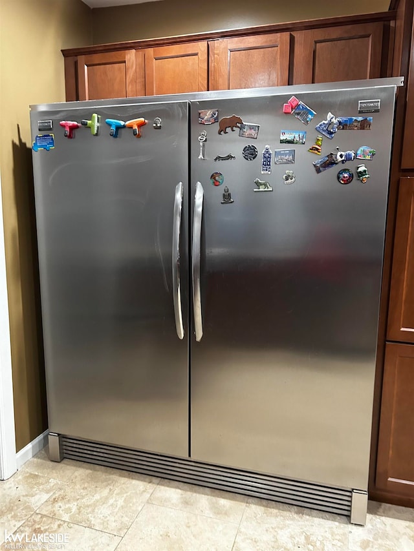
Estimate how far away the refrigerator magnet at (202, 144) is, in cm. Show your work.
Edges: (202, 131), (202, 159)
Physical size ≈ 11.7 cm
Size in pixels = 159 - 131 = 28 px
Focal length ≈ 400 px
Distance = focal length * physical size / size in pixels = 400 * 11.7 / 28 = 167.1 cm
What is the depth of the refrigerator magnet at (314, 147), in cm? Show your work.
Edges: (318, 135), (318, 155)
Physical size ≈ 7.3 cm
Size in pixels = 155 - 135 = 20 px
Distance = focal length * physical size / size in pixels = 400 * 7.3 / 20 = 146.0 cm
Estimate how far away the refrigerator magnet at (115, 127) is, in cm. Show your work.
Edges: (105, 123), (125, 123)
Physical size ≈ 8.4 cm
Size in pixels = 125 - 105 = 20 px
Distance = focal length * physical size / size in pixels = 400 * 8.4 / 20 = 168.0 cm
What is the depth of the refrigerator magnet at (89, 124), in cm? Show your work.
Edges: (94, 113), (94, 135)
Physical size ≈ 9.8 cm
Size in pixels = 135 - 113 = 22 px
Distance = focal length * physical size / size in pixels = 400 * 9.8 / 22 = 178.2 cm
